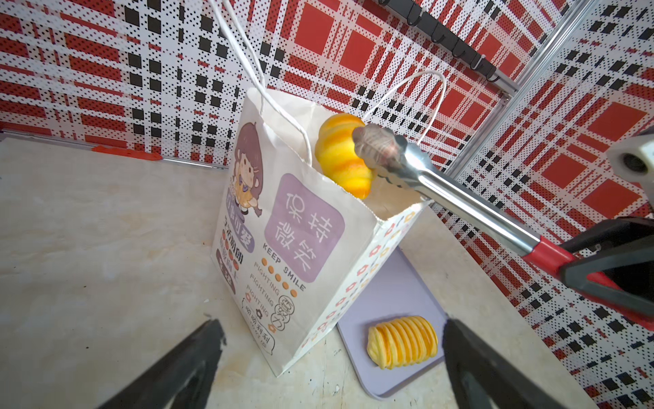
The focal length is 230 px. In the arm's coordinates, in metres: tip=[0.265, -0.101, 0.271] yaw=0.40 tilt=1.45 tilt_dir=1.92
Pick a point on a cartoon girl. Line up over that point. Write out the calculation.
Cartoon girl: pixel (248, 165)
Going straight down, the gripper lands: below the image
Gap right in the image ≈ -0.073 m
Gap up in the image ≈ 0.169 m
Image right, in the arm's axes = (cos(yaw), sin(yaw)) = (cos(0.40), sin(0.40)) = (0.921, 0.389)
Image up, in the arm's axes = (-sin(yaw), cos(yaw)) = (-0.389, 0.921)
Move = gap right · image right + gap up · image up = -0.073 · (0.921, 0.389) + 0.169 · (-0.389, 0.921) = (-0.133, 0.127) m
Goal = tip + move = (0.265, -0.101) + (-0.133, 0.127) = (0.132, 0.026) m
Length of the move = √((-0.133)² + 0.127²) = 0.184 m
Lined up before the move (within 0.02 m)? 0.184 ≥ 0.02, so no
